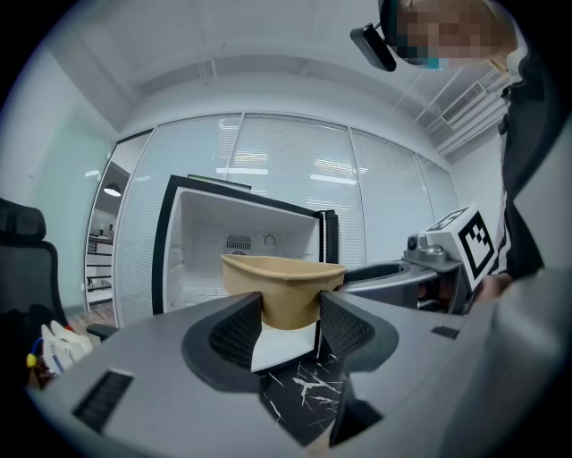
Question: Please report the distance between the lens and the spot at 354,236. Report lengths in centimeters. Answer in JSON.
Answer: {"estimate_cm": 95.9}

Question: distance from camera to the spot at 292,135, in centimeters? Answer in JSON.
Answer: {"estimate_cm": 109.4}

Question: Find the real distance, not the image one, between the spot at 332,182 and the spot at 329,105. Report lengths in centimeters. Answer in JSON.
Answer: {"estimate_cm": 111.4}

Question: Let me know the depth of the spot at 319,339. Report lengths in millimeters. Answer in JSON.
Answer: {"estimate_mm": 342}

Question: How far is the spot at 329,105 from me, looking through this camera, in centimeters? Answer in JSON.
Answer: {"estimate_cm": 123.5}

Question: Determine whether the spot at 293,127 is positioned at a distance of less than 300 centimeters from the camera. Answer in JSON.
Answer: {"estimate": true}

